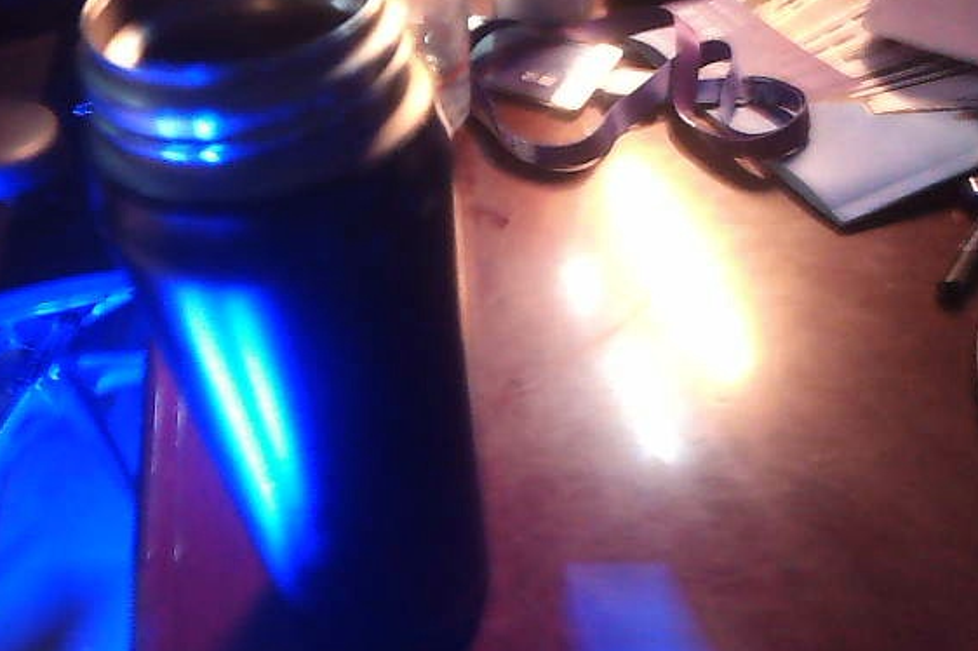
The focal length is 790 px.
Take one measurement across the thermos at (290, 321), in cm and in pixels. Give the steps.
Actual size: about 5.6 cm
Edges: (156, 339), (457, 301)
Apparent size = sqrt((457 - 156)^2 + (339 - 301)^2) = 303 px
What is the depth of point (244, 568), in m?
0.26
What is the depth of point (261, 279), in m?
0.12
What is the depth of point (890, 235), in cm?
35.5
